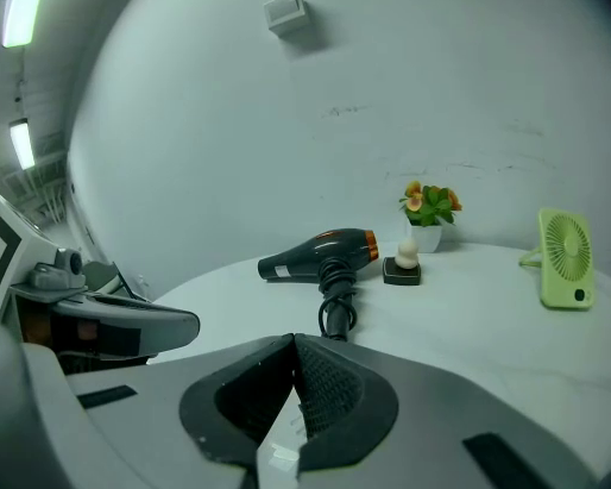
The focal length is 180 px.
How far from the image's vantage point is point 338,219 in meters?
0.445

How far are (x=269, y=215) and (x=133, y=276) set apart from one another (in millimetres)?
1862

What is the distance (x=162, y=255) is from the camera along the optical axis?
2.867ft

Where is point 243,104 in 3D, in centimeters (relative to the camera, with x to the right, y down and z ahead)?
(-15.4, -35.9, 37.8)

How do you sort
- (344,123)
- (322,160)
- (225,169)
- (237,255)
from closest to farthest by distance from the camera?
1. (344,123)
2. (322,160)
3. (225,169)
4. (237,255)

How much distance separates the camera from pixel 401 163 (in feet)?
1.114

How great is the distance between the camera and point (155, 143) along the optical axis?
1.725 ft

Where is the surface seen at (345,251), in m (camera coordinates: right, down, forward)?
(0.066, 0.012, 0.297)

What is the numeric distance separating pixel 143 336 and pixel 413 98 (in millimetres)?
511

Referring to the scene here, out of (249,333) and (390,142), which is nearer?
(249,333)

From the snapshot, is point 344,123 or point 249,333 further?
point 344,123

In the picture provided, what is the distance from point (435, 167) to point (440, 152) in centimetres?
3.1

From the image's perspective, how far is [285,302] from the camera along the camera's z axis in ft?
1.052

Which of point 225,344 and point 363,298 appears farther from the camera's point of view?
point 363,298

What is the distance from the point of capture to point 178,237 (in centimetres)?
72.5

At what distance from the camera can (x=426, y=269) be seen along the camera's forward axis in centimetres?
31.5

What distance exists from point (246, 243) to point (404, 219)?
474mm

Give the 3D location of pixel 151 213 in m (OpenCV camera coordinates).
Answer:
(-0.771, -0.162, 0.729)

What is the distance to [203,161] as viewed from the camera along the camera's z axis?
49.5 centimetres

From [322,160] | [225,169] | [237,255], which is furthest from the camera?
[237,255]

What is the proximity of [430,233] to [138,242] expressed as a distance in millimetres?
1507

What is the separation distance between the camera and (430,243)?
1.113ft

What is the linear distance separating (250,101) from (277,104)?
0.078 m
